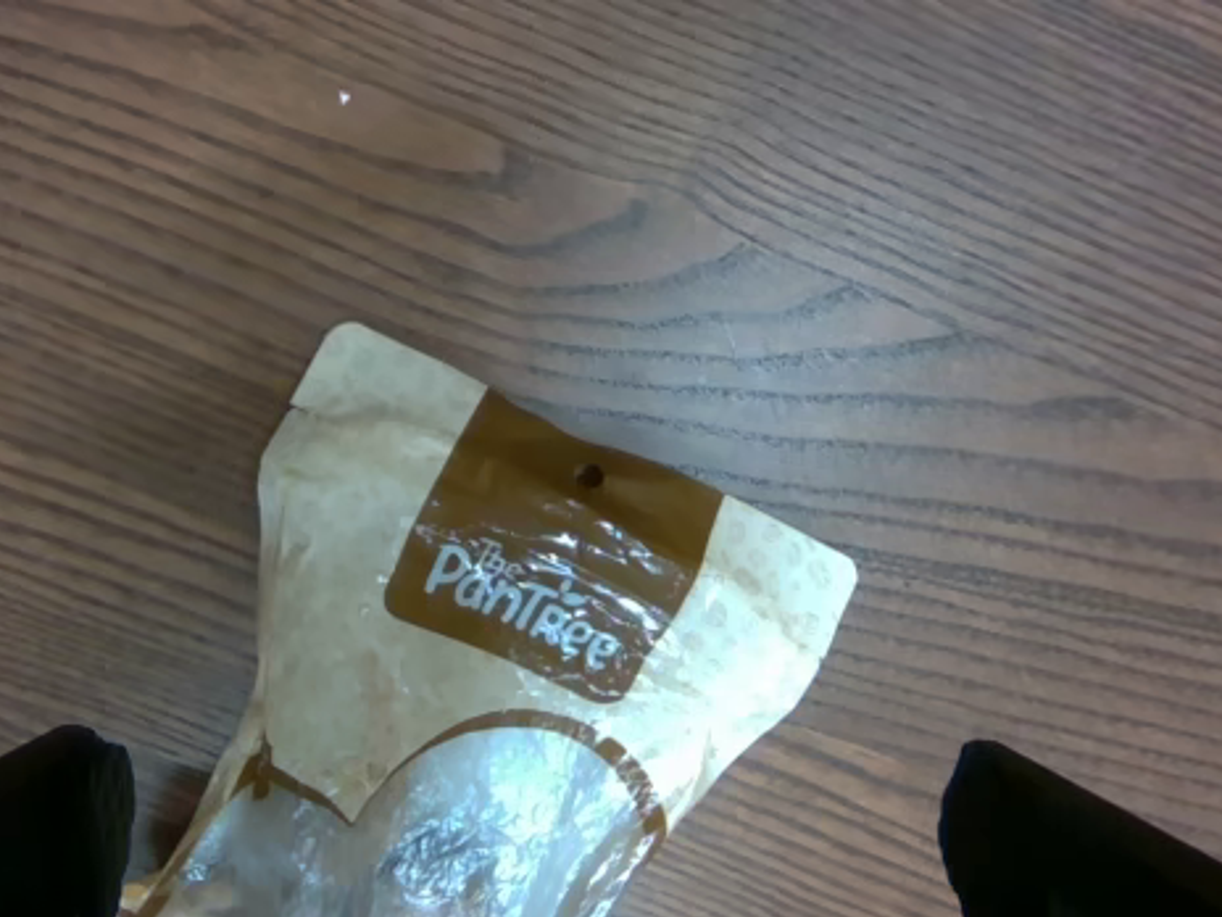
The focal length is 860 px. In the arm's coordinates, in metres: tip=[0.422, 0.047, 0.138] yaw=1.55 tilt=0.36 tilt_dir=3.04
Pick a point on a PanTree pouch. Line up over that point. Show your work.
PanTree pouch: at (546, 620)
Going straight down, the gripper lands at: (513, 564)
Gap right in the image ≈ 0.008 m
Gap up in the image ≈ -0.015 m
Image right, in the arm's axes = (cos(yaw), sin(yaw)) = (cos(1.55), sin(1.55)) = (0.021, 1.000)
Image up, in the arm's axes = (-sin(yaw), cos(yaw)) = (-1.000, 0.021)
Move = gap right * image right + gap up * image up = 0.008 * (0.021, 1.000) + (-0.015) * (-1.000, 0.021) = (0.015, 0.008) m
New position = tip + move = (0.422, 0.047) + (0.015, 0.008) = (0.437, 0.055) m
Length of the move = sqrt(0.015^2 + 0.008^2) = 0.017 m
Lined up to begin with (within 0.02 m)? 0.017 < 0.02, so yes
